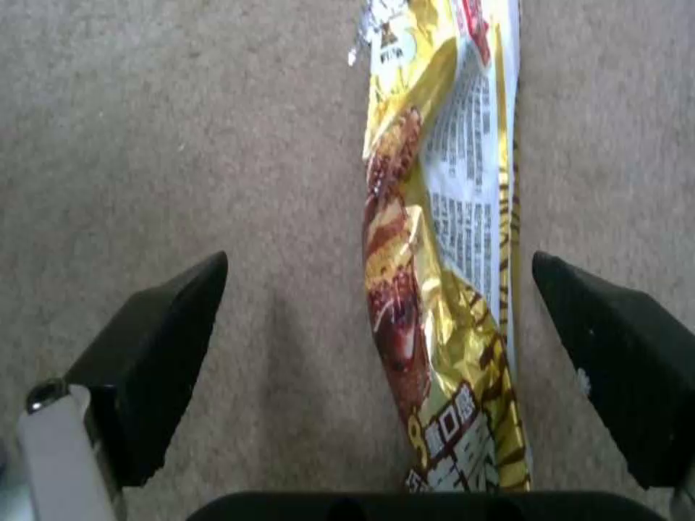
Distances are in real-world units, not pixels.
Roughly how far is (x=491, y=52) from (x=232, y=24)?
124 millimetres

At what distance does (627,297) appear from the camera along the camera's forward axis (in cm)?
8.7

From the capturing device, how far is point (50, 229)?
156mm

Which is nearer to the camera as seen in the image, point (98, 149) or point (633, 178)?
point (633, 178)

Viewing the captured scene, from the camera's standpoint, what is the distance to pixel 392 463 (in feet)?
0.397

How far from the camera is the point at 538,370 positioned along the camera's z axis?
0.125m

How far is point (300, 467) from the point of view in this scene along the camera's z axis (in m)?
0.123

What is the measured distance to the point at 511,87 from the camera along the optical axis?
0.450 ft

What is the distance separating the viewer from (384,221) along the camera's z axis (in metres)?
0.116

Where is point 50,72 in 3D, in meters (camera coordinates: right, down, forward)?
(-0.153, -0.073, 0.180)

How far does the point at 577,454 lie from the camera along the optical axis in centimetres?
11.7

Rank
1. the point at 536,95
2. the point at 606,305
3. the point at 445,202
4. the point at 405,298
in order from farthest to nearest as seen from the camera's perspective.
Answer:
the point at 536,95, the point at 445,202, the point at 405,298, the point at 606,305

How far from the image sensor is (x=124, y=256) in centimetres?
14.9

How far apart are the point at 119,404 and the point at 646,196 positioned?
7.10 inches

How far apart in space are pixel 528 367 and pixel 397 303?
0.183ft

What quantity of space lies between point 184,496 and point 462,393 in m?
0.099

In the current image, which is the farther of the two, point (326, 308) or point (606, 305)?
point (326, 308)

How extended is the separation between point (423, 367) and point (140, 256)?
0.122m

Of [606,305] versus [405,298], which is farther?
[405,298]

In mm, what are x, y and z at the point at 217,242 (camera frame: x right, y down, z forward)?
(-54, -6, 147)

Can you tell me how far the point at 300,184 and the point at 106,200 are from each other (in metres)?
0.089

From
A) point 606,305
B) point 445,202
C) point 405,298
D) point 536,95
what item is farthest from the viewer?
point 536,95

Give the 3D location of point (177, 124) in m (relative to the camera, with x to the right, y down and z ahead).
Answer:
(-0.080, -0.048, 0.165)
